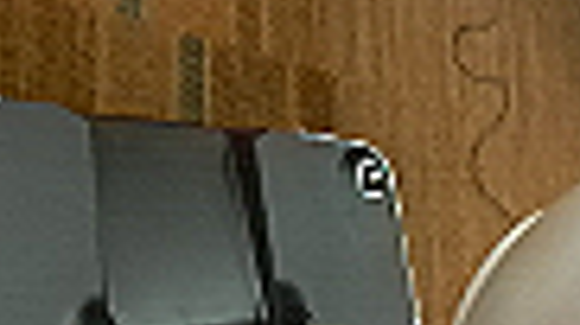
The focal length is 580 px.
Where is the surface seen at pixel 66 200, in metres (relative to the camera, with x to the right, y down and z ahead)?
(-0.187, 0.033, 0.504)

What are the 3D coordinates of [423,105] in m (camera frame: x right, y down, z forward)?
(0.307, -0.131, 1.316)

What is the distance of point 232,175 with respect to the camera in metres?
0.65

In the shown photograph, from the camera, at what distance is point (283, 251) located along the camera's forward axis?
66.3 centimetres

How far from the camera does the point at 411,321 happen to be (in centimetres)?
74.8

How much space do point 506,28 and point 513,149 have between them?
0.34 metres

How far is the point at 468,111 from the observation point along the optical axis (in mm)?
1414

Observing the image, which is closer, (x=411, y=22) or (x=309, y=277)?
(x=309, y=277)

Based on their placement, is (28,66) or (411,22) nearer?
(28,66)

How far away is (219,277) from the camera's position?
60.3 cm

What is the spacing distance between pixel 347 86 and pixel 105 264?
76.1cm

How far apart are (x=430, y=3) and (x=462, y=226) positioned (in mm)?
537

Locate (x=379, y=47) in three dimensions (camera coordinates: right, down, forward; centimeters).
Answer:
(19.3, -24.5, 125.3)

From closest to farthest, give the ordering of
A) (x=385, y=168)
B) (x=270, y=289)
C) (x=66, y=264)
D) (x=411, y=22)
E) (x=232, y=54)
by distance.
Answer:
1. (x=66, y=264)
2. (x=270, y=289)
3. (x=385, y=168)
4. (x=232, y=54)
5. (x=411, y=22)

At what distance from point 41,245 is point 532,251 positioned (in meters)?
0.45

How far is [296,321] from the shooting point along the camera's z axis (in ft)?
2.07

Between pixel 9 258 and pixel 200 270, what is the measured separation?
17.6cm

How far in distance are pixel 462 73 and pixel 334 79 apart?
0.43 m

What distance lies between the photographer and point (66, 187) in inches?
19.95

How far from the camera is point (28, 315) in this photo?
46.7 centimetres

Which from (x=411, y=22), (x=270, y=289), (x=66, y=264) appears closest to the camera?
(x=66, y=264)

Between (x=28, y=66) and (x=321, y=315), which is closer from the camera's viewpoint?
(x=321, y=315)

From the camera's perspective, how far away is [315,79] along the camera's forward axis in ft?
3.70
